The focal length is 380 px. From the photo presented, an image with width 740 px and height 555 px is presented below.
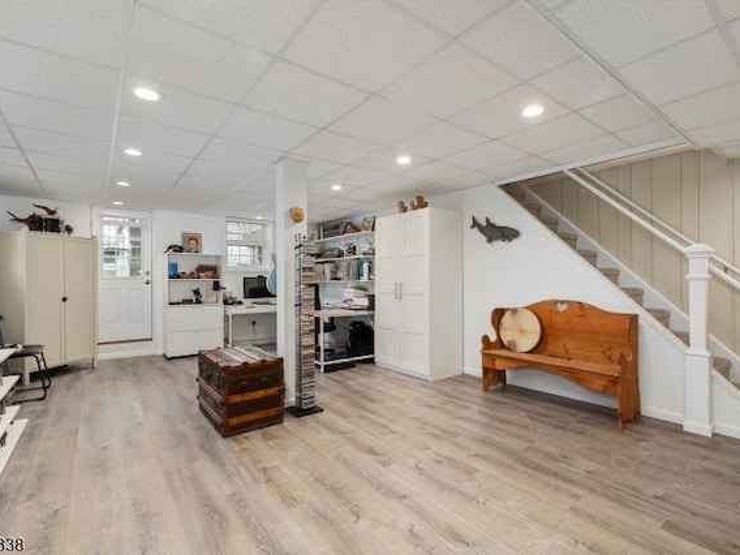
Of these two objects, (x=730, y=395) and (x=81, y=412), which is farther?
(x=81, y=412)

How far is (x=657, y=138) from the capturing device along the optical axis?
3.20 m

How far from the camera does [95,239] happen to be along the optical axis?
17.7 feet

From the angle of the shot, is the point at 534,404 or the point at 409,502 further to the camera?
the point at 534,404

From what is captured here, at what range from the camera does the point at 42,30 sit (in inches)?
71.1

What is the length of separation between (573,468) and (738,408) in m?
1.62

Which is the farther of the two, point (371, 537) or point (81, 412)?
point (81, 412)

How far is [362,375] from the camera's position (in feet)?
16.4

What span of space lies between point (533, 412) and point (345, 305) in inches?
127

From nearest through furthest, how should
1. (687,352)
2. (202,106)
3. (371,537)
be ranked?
1. (371,537)
2. (202,106)
3. (687,352)

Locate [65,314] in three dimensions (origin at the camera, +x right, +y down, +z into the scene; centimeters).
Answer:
(-409, 50, 512)

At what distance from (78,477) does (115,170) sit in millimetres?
3093

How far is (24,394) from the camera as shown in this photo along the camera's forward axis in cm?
425

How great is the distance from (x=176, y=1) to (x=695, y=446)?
14.1 feet

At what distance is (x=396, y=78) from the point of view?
7.45 feet

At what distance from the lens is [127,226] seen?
20.8 feet

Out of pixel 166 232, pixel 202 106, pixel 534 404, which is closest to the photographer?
pixel 202 106

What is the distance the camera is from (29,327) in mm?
4793

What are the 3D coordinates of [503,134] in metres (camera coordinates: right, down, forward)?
(1.11, -1.18, 3.15)

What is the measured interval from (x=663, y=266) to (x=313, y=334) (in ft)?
12.6

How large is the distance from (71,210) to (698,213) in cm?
817

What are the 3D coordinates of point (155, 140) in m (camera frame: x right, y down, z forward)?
(-1.83, -1.17, 3.25)

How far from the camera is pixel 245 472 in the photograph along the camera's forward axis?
254 centimetres
